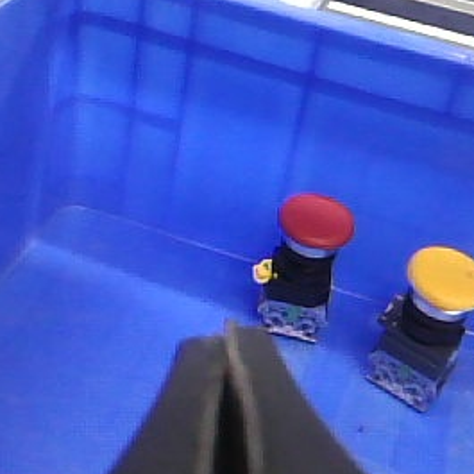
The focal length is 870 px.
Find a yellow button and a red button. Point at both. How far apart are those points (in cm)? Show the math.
Yellow button: pixel (448, 276), depth: about 40.0 cm
Red button: pixel (312, 219), depth: about 42.4 cm
Offset in the image plane: about 6.4 cm
Depth offset = 42.4 - 40.0 = 2.4 cm
Distance = sqrt(offset in the image plane^2 + depth offset^2) = sqrt(6.4^2 + 2.4^2) = 6.8 cm
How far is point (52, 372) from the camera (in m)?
0.415
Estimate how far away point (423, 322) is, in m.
0.406
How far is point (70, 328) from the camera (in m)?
0.440
